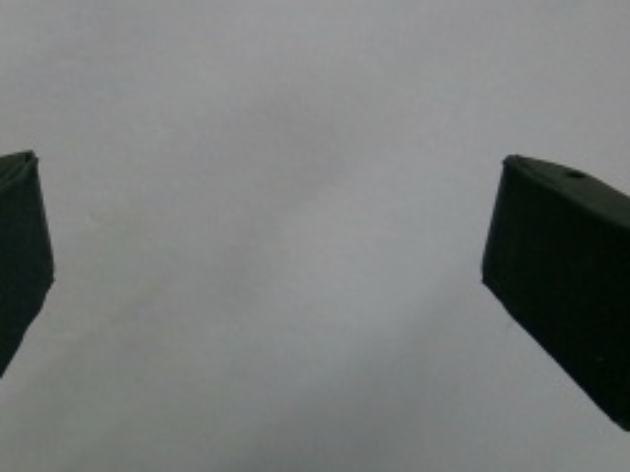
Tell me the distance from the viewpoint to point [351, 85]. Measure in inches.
7.5 inches
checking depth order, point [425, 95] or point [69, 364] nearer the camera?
Point [69, 364]
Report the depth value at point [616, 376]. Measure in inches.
3.2 inches
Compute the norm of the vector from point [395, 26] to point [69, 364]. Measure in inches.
6.1 inches
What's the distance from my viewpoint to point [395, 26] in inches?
7.8 inches
